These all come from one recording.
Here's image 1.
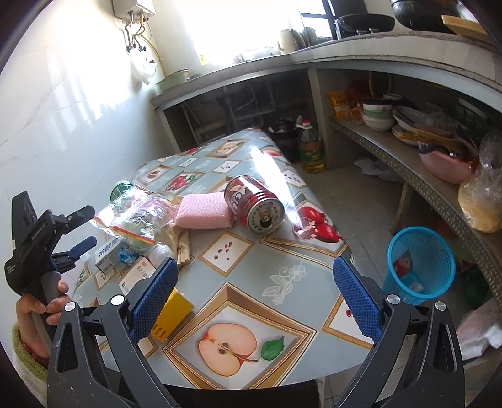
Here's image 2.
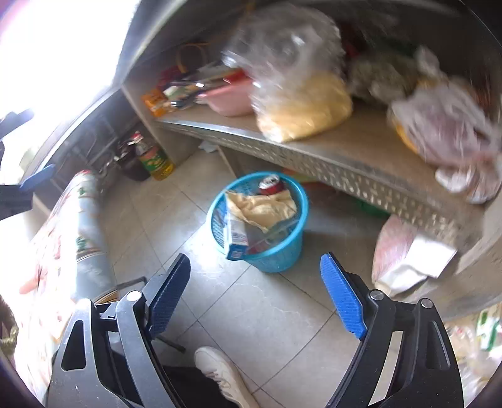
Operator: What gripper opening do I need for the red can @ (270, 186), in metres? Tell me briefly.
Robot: Looks like 0.062 metres.
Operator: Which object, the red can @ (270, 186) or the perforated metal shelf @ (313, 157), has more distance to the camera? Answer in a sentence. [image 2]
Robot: The more distant is the red can.
